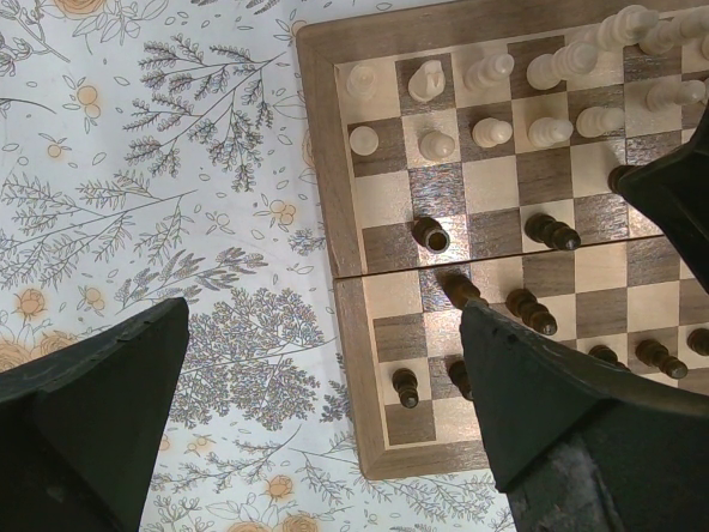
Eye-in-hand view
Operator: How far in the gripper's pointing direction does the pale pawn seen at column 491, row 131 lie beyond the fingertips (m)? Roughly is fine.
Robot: Still 0.12 meters.
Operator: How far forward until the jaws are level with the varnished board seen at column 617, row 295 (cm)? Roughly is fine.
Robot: About 8 centimeters, forward only.
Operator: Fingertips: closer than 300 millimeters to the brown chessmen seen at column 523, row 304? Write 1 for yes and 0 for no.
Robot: 1
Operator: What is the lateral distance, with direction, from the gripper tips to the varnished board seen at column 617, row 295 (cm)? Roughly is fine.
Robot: My estimate is 18 centimeters to the right.
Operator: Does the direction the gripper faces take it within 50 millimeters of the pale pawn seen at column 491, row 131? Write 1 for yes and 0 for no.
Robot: 0
